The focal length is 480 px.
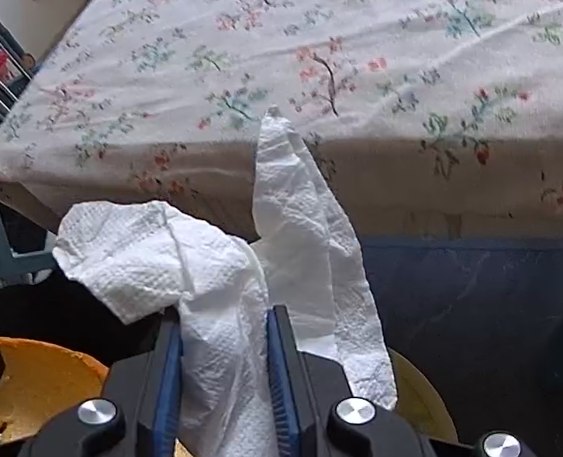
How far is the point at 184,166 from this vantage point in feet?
0.752

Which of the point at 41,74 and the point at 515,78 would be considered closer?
the point at 515,78

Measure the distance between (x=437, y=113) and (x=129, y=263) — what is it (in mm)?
135

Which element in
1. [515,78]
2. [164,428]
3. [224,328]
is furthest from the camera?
[515,78]

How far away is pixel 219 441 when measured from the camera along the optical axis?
0.103m

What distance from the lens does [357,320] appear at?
0.131m

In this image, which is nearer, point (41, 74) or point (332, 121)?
point (332, 121)

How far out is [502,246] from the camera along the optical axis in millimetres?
578

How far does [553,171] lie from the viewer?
0.532 ft

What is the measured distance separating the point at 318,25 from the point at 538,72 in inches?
5.01

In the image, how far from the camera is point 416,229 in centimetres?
20.6

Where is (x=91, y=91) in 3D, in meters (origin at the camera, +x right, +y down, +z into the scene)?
(-0.130, -0.095, 0.302)

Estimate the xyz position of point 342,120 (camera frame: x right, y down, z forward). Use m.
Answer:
(0.027, -0.046, 0.202)

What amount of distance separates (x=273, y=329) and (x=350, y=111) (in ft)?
0.403

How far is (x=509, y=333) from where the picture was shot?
51.8cm

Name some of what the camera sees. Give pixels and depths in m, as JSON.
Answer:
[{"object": "crumpled white paper towel", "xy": [256, 308], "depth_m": 0.119}, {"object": "peel", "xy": [41, 386], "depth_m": 0.156}]

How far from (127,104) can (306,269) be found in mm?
194

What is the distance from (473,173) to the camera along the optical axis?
176mm
